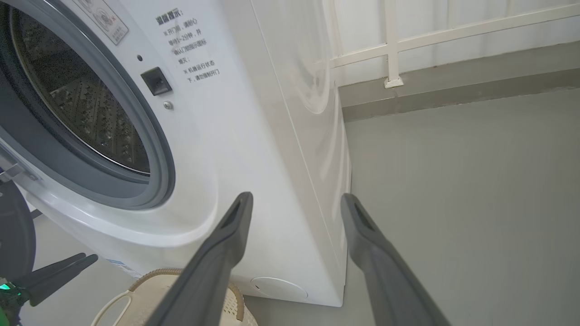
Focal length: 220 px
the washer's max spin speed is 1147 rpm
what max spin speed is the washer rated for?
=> 1147 rpm
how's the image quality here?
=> Evenly lit but a bit hazy and soft, with low contrast.
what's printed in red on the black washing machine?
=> the machine is white, not black
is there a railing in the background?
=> Yes, there's a pale one along the top right.
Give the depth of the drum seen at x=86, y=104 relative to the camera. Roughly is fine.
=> It's about 42 cm away.
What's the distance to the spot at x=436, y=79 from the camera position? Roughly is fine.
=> Somewhere near 85 cm.
